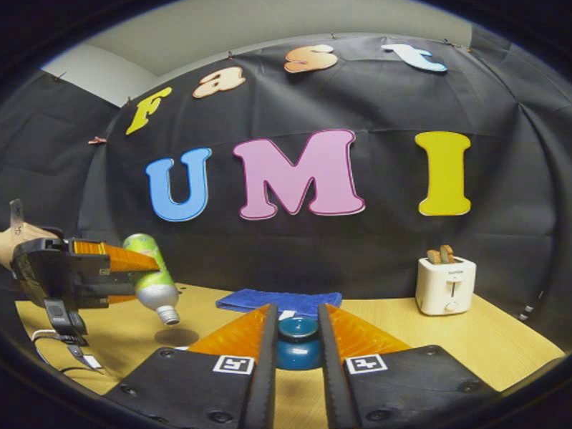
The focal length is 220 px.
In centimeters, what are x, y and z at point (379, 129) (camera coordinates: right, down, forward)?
(23.9, -25.8, 48.5)

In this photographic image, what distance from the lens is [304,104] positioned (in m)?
0.55

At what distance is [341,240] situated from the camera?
0.55 meters

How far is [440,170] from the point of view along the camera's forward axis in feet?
1.43

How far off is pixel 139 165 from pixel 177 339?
806 millimetres

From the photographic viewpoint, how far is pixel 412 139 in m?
0.46

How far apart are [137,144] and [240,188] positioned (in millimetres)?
617

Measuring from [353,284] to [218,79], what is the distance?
0.93 meters

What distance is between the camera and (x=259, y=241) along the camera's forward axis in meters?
0.63

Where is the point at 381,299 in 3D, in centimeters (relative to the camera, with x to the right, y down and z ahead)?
(26.6, 26.3, 51.4)

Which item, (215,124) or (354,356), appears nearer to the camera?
(354,356)

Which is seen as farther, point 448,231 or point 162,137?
point 162,137

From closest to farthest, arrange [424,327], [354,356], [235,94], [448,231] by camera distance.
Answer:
1. [354,356]
2. [424,327]
3. [448,231]
4. [235,94]

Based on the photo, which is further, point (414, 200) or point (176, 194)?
point (176, 194)

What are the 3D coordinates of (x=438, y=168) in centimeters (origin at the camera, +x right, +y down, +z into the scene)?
(38.6, -14.6, 43.6)

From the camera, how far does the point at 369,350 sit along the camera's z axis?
0.237 ft

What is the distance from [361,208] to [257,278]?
1.272 feet

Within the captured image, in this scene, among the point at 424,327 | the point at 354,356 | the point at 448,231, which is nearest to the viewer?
the point at 354,356

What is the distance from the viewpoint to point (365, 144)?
0.50 m

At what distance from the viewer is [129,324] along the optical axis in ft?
1.23

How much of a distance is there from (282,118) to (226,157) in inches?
8.53

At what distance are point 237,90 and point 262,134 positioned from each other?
0.803 ft

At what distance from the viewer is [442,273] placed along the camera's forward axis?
1.107 ft
